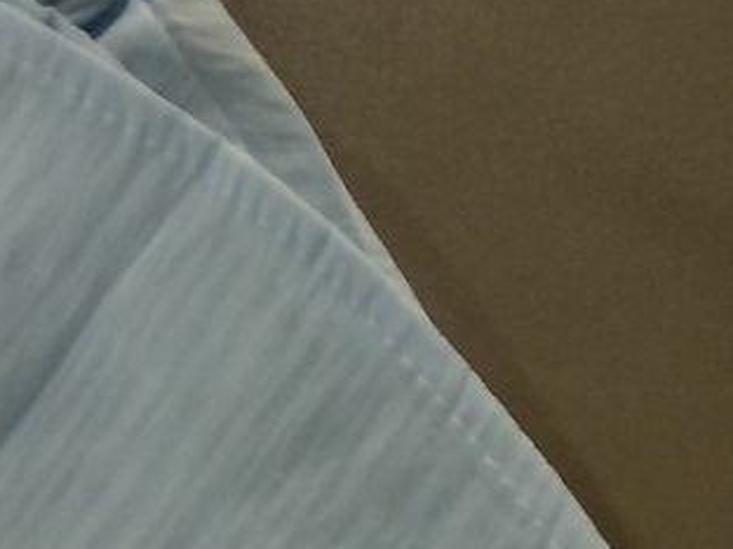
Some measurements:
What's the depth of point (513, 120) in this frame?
roughly 16.5 centimetres

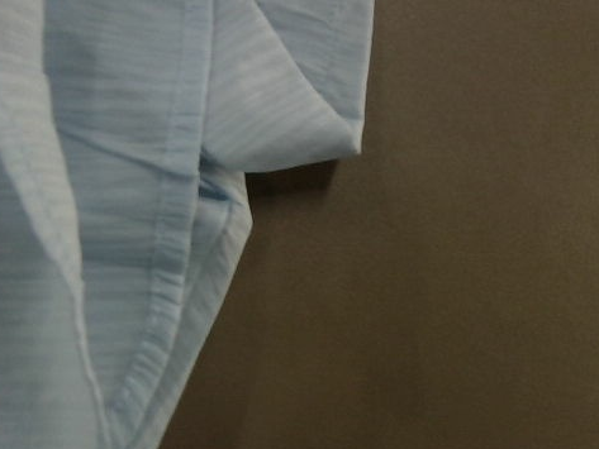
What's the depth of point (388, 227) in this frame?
roughly 19.6 centimetres

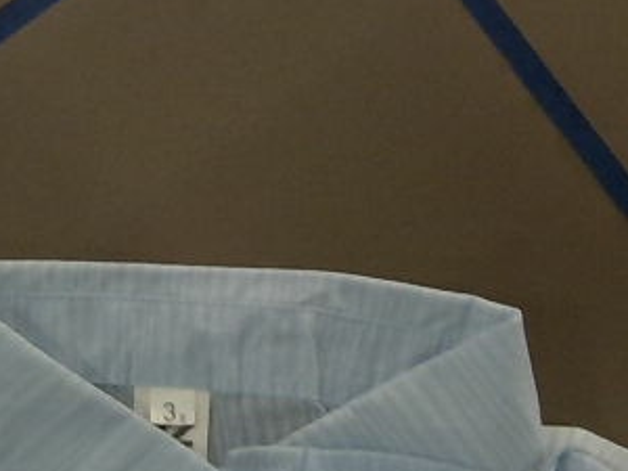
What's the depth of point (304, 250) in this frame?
roughly 32.7 centimetres

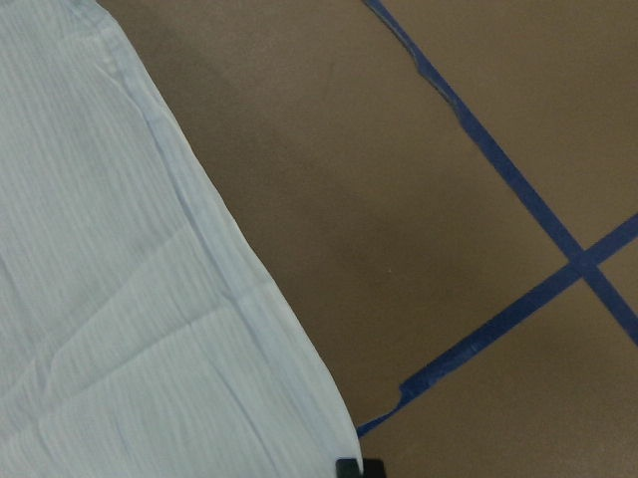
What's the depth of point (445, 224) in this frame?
roughly 25.3 centimetres

